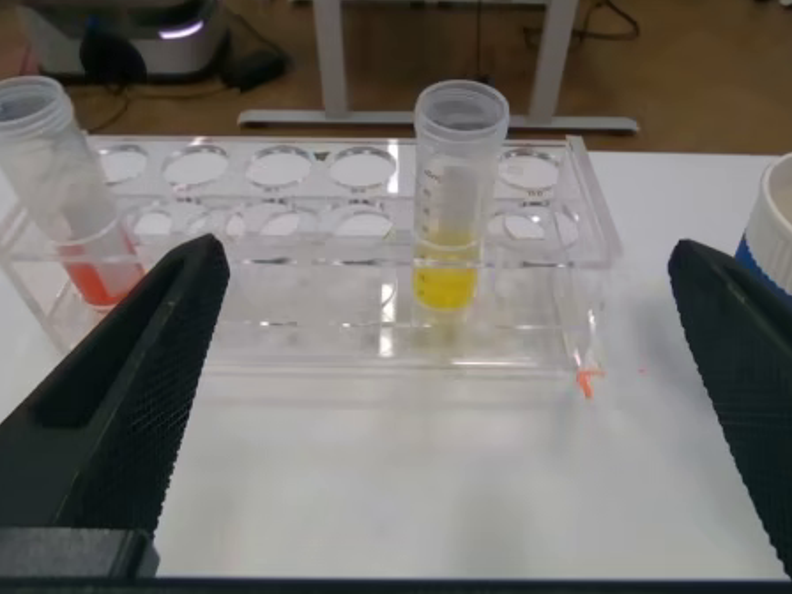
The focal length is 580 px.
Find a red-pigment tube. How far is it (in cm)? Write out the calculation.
Location: (59, 188)
Edge pixels: (25, 210), (100, 163)
Size in pixels = √((100 - 25)² + (210 - 163)²) = 89 px
Actual size ≈ 3.2 cm
Depth = focal length · actual size / size in pixels = 580 · 3.2 / 89 = 20.9 cm
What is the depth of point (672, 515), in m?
0.221
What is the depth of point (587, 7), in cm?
236.1
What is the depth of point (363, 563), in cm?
20.9
